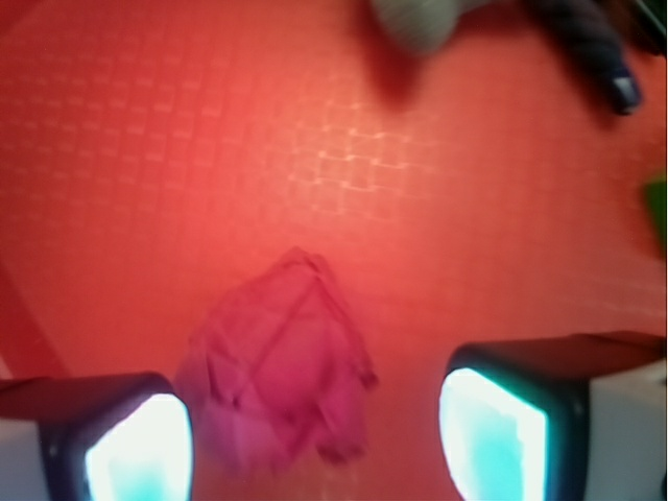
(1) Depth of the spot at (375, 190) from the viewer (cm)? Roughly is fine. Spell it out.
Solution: eleven centimetres
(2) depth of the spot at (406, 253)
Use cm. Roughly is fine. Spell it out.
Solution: eleven centimetres
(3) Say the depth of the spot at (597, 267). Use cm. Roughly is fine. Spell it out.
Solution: ten centimetres
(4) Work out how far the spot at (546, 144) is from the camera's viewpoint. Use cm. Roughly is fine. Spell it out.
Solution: ten centimetres
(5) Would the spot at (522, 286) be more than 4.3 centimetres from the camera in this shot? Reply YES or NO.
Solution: YES
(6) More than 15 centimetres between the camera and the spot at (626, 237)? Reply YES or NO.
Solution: NO
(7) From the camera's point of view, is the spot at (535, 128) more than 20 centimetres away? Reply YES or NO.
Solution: NO
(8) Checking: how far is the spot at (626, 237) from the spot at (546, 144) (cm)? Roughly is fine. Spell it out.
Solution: four centimetres
